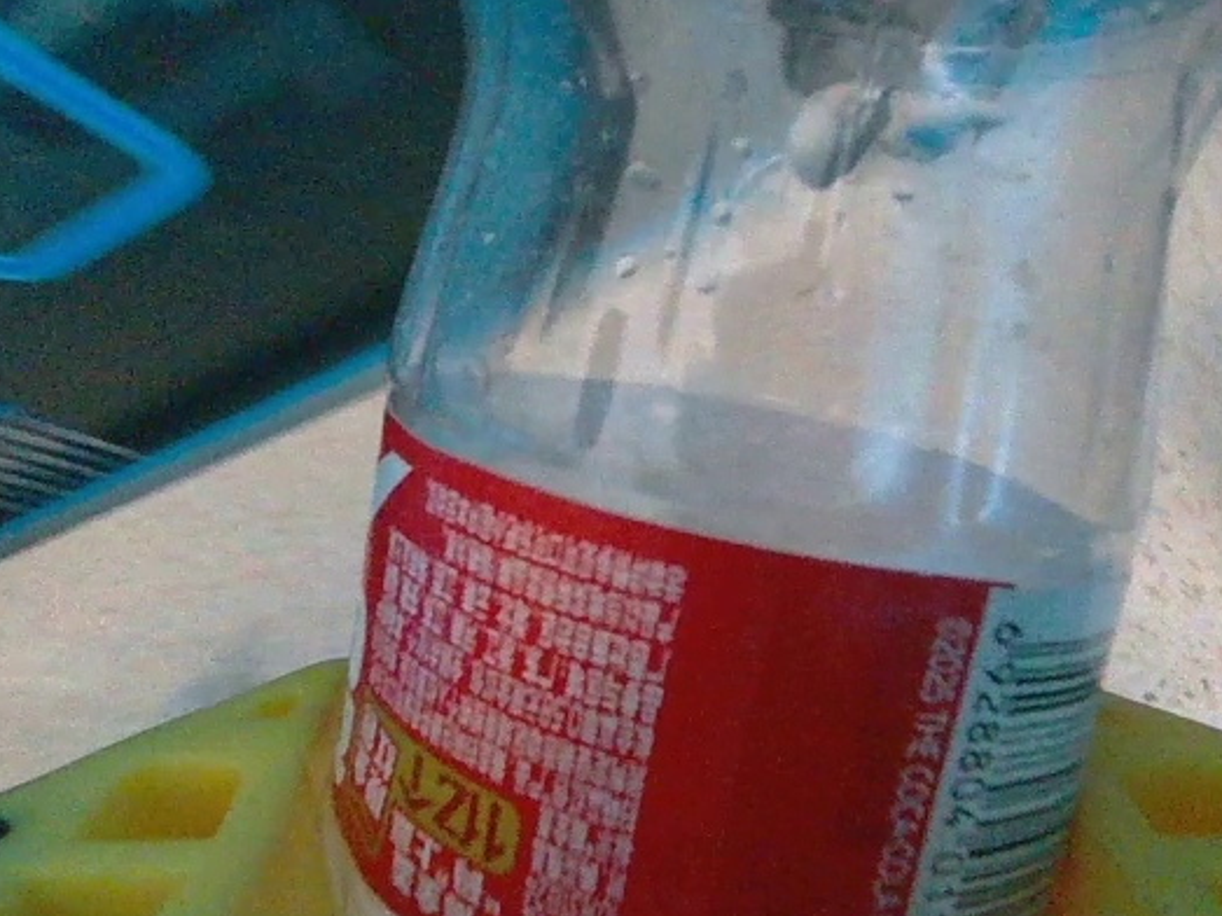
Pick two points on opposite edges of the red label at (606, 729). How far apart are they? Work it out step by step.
Actual size ~ 3.9 cm
Edge pixels: (358, 661), (928, 818)
Apparent size = sqrt((928 - 358)**2 + (818 - 661)**2) = 591 px
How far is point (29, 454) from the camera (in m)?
0.56
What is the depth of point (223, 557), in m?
0.52
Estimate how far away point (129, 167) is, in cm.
38.1
